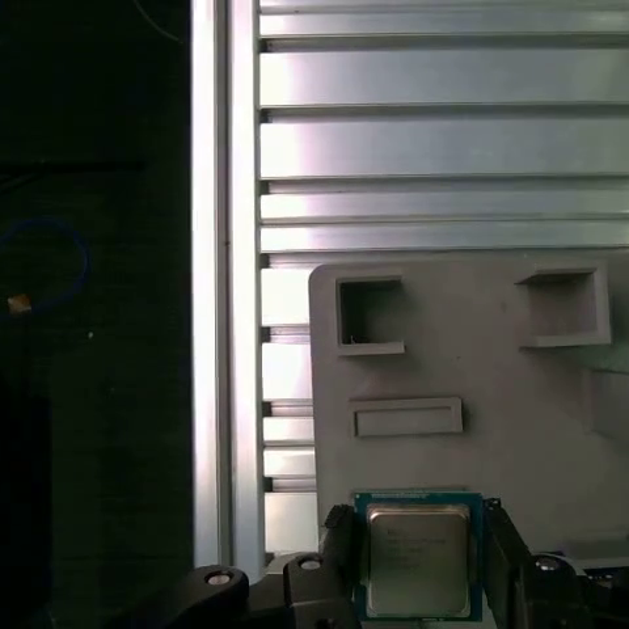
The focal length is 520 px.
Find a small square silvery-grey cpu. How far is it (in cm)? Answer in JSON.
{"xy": [418, 543], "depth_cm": 14.3}
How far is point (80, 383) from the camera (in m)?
1.116
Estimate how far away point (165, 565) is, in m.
1.103
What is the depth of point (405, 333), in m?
0.272
